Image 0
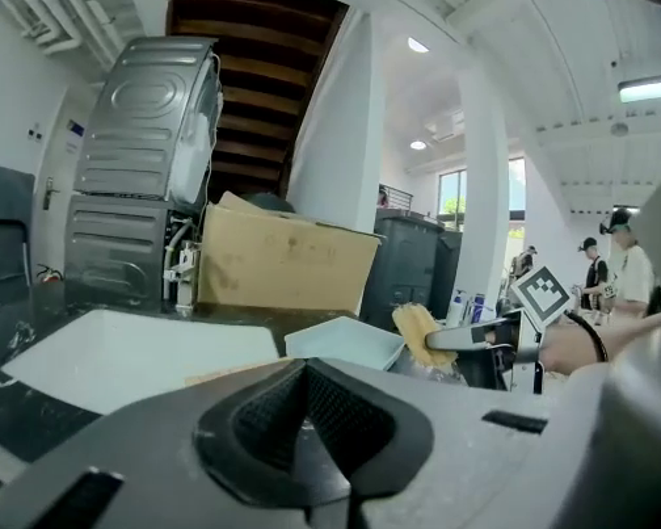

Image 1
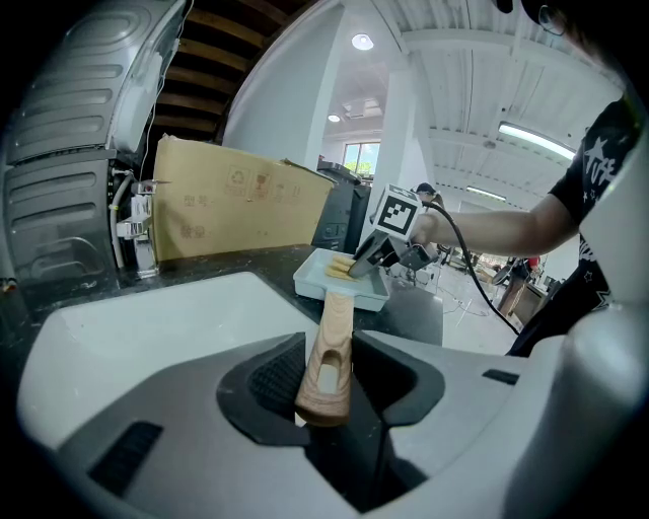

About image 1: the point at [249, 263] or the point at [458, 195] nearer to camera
point at [249, 263]
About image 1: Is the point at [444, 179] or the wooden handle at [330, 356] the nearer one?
wooden handle at [330, 356]
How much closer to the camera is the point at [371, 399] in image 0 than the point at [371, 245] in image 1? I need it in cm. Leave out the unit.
23.4
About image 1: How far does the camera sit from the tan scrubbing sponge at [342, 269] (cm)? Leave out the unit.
33.8
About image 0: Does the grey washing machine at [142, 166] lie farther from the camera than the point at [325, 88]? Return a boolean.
false
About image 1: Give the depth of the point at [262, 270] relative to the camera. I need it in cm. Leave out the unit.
33.2
